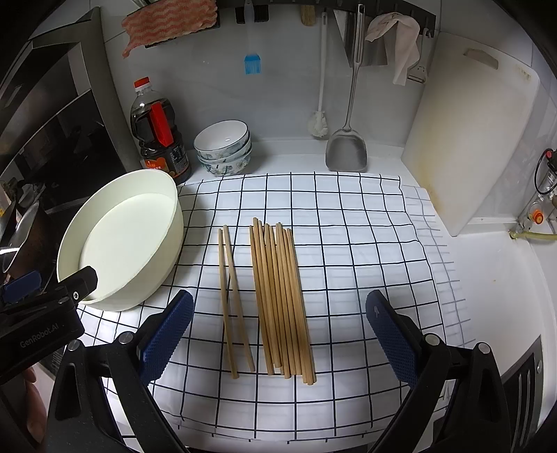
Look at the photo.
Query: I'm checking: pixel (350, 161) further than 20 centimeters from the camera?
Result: Yes.
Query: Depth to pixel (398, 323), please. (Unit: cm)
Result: That's 7.5 centimeters.
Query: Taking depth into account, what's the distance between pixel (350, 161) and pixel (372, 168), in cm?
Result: 9.7 centimeters or so.
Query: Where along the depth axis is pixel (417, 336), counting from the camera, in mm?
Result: 66 millimeters or so.
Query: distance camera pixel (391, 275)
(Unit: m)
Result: That's 0.301 meters.
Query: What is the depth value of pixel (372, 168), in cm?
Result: About 46.8 centimeters.
